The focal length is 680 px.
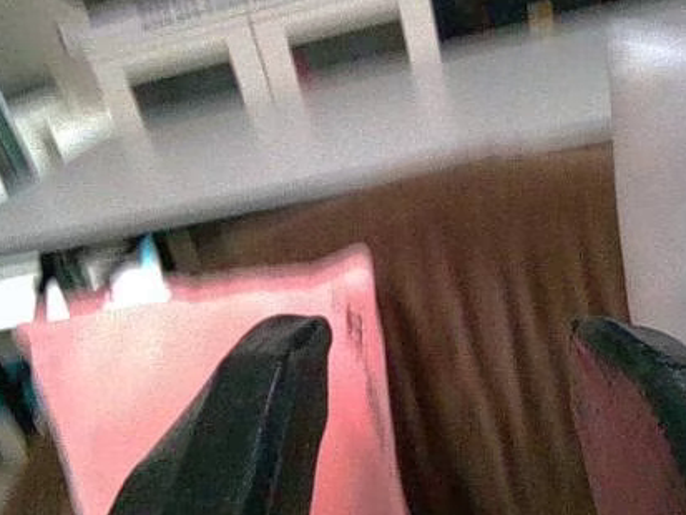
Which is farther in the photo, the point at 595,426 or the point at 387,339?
the point at 387,339

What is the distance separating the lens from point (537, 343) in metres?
0.582

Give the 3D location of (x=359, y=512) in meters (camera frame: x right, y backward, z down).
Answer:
(0.012, -0.471, 0.180)

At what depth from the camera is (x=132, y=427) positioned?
448mm

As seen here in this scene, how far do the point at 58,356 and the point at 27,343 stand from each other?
2.5 cm

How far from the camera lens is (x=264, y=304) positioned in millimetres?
500

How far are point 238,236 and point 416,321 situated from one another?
0.668 ft

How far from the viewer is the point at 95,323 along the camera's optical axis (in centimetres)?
47.1

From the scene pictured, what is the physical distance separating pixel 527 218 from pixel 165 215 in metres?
0.442

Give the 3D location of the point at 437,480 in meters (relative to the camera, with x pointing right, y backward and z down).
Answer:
(0.086, -0.603, 0.203)

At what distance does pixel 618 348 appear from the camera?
0.275ft

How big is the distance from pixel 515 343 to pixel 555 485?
13.2 centimetres

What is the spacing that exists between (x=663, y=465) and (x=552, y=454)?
21.98 inches

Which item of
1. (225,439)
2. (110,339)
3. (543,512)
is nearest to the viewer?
(225,439)

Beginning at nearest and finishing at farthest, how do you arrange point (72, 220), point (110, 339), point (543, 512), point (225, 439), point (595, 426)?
1. point (225, 439)
2. point (595, 426)
3. point (110, 339)
4. point (543, 512)
5. point (72, 220)

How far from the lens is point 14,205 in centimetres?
107.1

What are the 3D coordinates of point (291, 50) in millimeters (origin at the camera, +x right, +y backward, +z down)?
(-96, -1321, -396)

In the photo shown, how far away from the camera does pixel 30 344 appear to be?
470 mm

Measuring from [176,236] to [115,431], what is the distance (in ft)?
1.412

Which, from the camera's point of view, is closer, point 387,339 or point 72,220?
point 387,339

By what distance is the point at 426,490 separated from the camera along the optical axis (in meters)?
0.606

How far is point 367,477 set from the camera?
0.483 m
